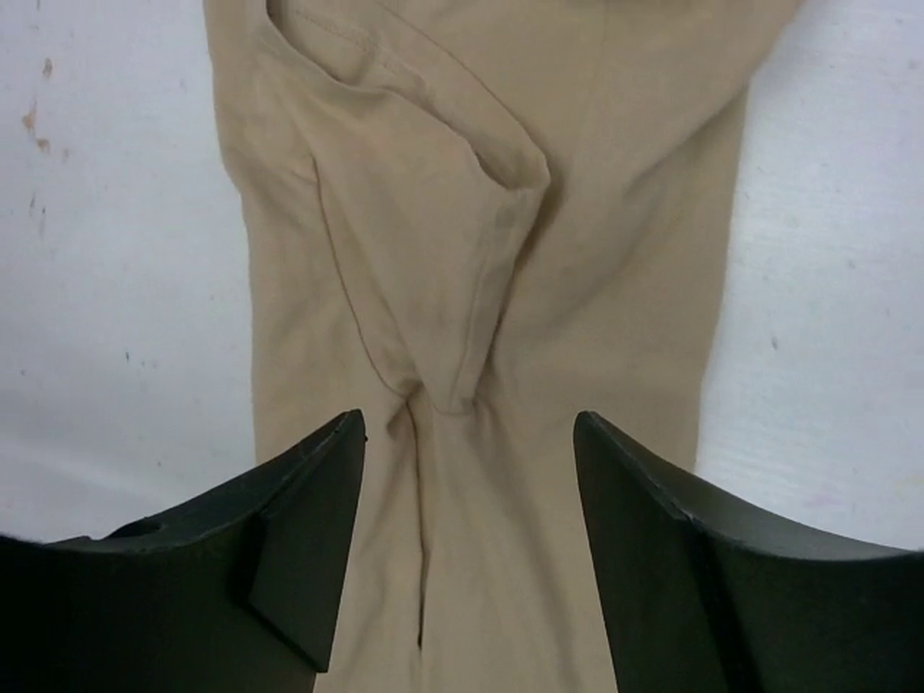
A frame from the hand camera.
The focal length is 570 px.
the tan cloth at [550, 215] forward offset from the gripper tips along the tool axis	11.4 cm.
side offset from the gripper to the tan cloth at [550, 215]	Right by 3.3 cm.
